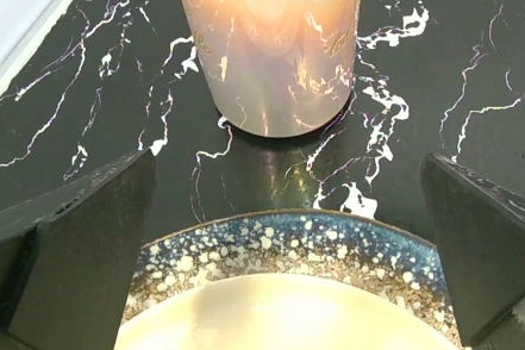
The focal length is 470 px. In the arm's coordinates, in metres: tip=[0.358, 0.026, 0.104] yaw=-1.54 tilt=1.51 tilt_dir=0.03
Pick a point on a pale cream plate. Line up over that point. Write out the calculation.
Pale cream plate: pixel (261, 330)
Spot straight below the gripper: (298, 253)
Offset right in the picture: about -0.017 m
Offset up in the picture: about -0.031 m
Picture right, in the arm's axes = (cos(yaw), sin(yaw)) = (cos(-1.54), sin(-1.54)) = (0.031, -1.000)
Picture up, in the arm's axes = (-sin(yaw), cos(yaw)) = (1.000, 0.031)
Move = offset right * picture right + offset up * picture up = -0.017 * (0.031, -1.000) + (-0.031) * (1.000, 0.031) = (-0.032, 0.016) m
Goal = tip + move = (0.358, 0.026) + (-0.032, 0.016) = (0.326, 0.042) m
Length of the move = sqrt((-0.032)^2 + 0.016^2) = 0.036 m
Already lined up (within 0.02 m)? 0.036 >= 0.02, so no
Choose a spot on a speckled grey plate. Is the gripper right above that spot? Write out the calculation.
Speckled grey plate: pixel (356, 251)
Spot straight below the gripper: (298, 253)
Offset right in the picture: about 0.026 m
Offset up in the picture: about 0.000 m
Picture right, in the arm's axes = (cos(yaw), sin(yaw)) = (cos(-1.54), sin(-1.54)) = (0.031, -1.000)
Picture up, in the arm's axes = (-sin(yaw), cos(yaw)) = (1.000, 0.031)
Move = offset right * picture right + offset up * picture up = 0.026 * (0.031, -1.000) + 0.000 * (1.000, 0.031) = (0.001, -0.026) m
Goal = tip + move = (0.358, 0.026) + (0.001, -0.026) = (0.359, 0.000) m
Length of the move = sqrt(0.001^2 + (-0.026)^2) = 0.026 m
Lined up (within 0.02 m)? 0.026 >= 0.02, so no
